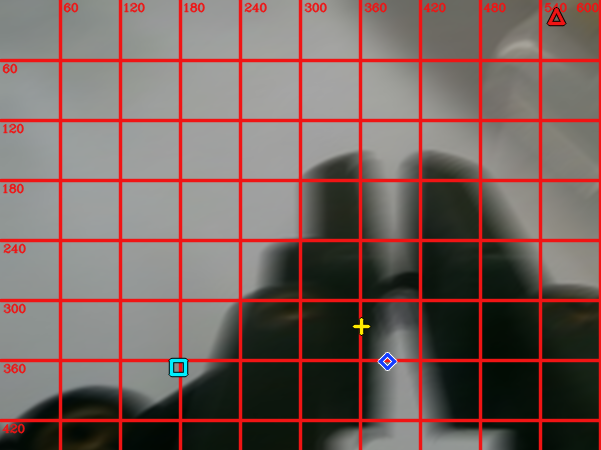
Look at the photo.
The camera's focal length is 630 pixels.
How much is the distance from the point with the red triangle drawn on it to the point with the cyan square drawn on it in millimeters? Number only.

156

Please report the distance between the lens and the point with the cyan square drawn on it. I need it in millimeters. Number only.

214

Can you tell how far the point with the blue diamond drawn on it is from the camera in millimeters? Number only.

208

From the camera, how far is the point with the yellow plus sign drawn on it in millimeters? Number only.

81

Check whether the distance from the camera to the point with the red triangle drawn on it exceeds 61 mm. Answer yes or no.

yes

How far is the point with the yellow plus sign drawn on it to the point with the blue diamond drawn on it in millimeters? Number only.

132

